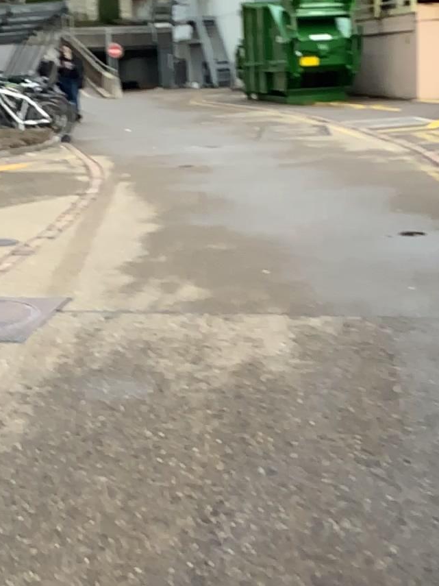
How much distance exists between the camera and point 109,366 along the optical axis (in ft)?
14.9

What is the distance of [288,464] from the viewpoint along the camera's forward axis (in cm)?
354

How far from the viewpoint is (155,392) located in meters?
4.23

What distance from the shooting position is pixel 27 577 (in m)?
2.86

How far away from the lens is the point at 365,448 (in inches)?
144
